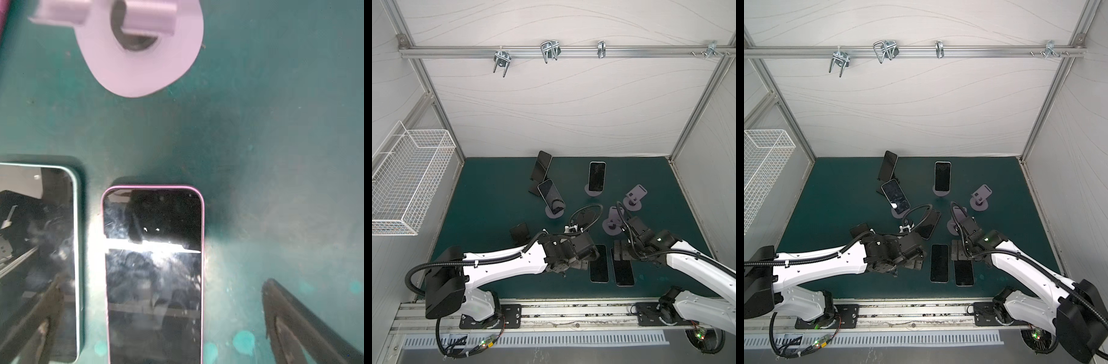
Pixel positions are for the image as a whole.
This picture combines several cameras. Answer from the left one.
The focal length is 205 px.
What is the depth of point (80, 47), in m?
0.141
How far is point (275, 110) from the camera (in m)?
0.136
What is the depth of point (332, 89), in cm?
13.3
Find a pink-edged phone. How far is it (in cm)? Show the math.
Position in the image: (153, 267)
Opposite edges: (106, 274), (203, 274)
Size in pixels = 203 - 106 = 97 px
Physical size ≈ 7.2 cm
Depth = focal length · physical size / size in pixels = 205 · 7.2 / 97 = 15.2 cm
